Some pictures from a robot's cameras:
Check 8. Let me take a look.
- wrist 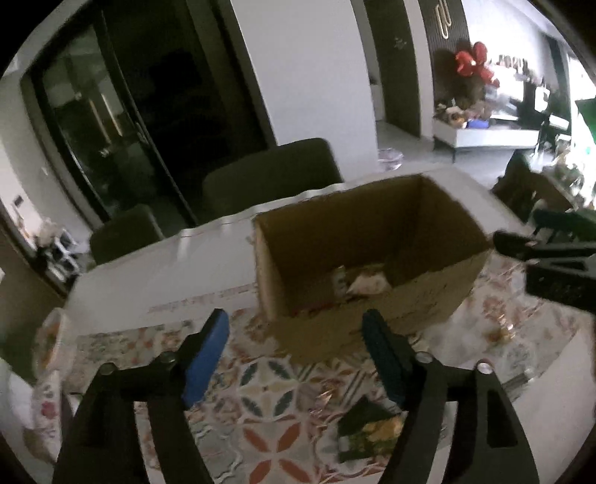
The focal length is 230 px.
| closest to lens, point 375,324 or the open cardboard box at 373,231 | point 375,324 |
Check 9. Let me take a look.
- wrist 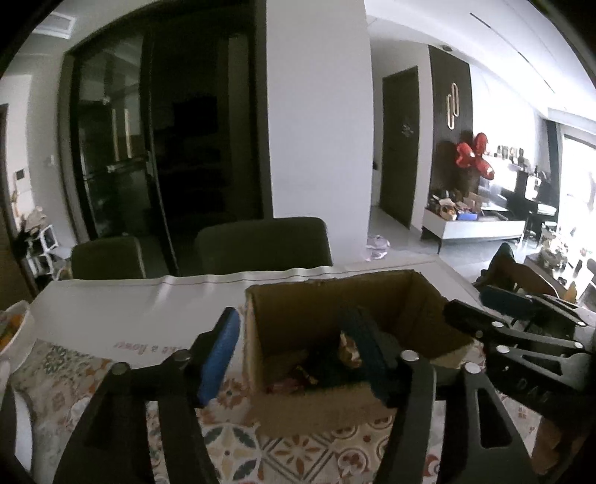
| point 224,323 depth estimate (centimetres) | 11 |
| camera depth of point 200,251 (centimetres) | 57 |
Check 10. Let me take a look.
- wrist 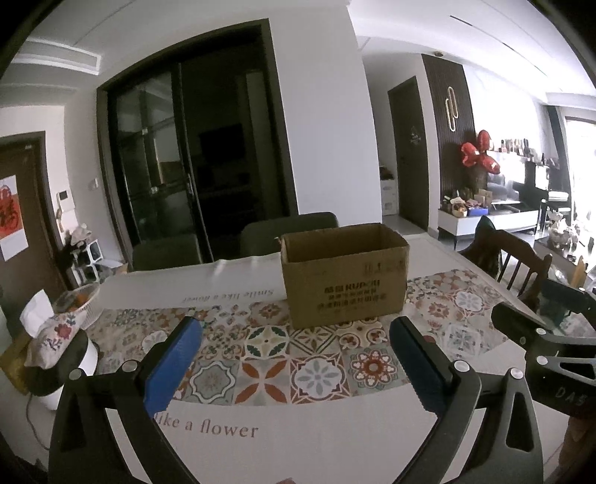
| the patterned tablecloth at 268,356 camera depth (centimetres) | 38 |
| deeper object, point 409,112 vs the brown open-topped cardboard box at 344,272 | point 409,112 |
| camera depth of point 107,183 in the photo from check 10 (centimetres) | 135 |
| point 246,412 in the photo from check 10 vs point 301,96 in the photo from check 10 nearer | point 246,412 in the photo from check 10 |
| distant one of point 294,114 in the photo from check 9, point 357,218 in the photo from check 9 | point 357,218 in the photo from check 9 |
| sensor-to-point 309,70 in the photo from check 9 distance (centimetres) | 93 |
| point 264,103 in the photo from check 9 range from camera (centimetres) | 99 |
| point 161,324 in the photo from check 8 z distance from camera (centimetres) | 39 |
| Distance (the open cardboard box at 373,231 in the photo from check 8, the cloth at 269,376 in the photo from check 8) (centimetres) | 25 |
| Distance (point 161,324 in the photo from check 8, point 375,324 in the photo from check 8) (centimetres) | 43 |
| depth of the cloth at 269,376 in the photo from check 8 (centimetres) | 28 |
